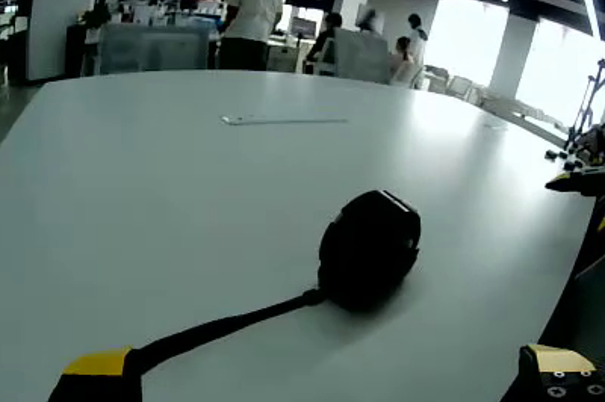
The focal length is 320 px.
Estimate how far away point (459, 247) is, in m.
0.356
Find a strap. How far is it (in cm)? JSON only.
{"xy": [220, 331], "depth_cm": 20.1}
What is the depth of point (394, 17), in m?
6.411
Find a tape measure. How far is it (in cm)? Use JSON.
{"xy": [371, 248], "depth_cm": 23.6}
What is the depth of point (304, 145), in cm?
51.8
